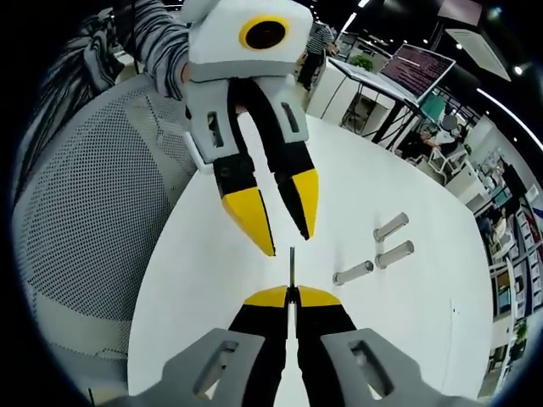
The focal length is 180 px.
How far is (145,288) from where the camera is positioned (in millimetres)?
144

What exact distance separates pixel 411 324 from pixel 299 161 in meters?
0.31

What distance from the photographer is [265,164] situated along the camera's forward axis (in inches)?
11.53

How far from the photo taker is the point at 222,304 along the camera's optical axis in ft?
0.54

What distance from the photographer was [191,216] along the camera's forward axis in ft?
0.69

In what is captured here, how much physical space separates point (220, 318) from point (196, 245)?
0.290 ft

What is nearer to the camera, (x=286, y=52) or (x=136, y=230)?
(x=286, y=52)

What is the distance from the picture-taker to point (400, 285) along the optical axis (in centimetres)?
22.7

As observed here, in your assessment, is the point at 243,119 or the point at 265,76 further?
the point at 243,119

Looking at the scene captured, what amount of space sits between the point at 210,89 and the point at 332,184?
0.26 m

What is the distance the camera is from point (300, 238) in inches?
9.14

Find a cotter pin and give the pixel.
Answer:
(292, 264)

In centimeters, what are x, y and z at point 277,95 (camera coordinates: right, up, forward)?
(-0.4, 8.2, 11.3)

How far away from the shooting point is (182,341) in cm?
12.6

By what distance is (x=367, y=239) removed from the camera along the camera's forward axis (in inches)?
10.24

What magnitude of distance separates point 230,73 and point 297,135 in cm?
6.5

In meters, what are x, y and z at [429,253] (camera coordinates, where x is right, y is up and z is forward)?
(0.322, -0.102, 0.284)

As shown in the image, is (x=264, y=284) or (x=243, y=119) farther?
(x=243, y=119)
